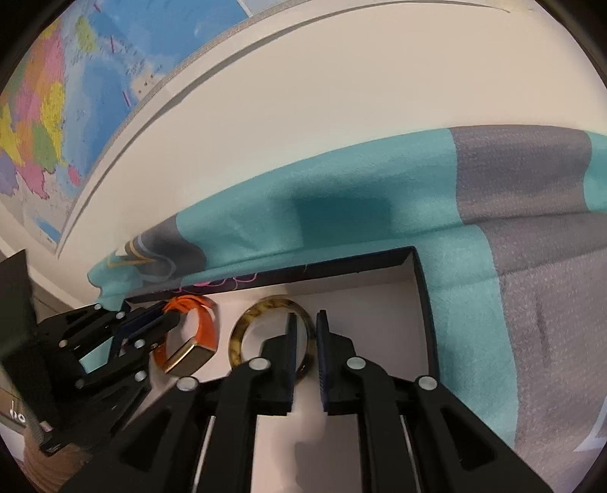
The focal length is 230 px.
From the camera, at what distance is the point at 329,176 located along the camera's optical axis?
15.4 centimetres

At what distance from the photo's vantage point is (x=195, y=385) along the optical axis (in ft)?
0.206

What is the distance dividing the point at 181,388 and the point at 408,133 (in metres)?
0.186

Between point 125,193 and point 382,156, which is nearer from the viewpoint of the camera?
point 382,156

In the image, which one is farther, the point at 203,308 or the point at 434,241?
the point at 203,308

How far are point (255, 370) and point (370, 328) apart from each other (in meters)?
0.071

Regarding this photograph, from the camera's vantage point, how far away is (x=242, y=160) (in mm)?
168

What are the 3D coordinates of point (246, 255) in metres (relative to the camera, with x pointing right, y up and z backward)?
(-0.058, 0.007, -0.225)

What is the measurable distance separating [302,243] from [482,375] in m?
0.169

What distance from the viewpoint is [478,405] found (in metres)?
0.073

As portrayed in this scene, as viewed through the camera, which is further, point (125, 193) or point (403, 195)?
point (125, 193)

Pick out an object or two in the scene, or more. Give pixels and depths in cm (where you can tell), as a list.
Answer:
- big coloured wall map (57, 109)
- plain white wall (341, 83): 11.2 cm

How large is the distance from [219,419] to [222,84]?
0.579 ft

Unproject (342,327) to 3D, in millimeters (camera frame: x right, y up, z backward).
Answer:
(21, -37, -127)

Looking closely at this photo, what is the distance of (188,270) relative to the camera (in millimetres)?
270

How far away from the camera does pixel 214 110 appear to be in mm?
131

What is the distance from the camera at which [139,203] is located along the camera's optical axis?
211 millimetres

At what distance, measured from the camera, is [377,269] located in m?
0.119
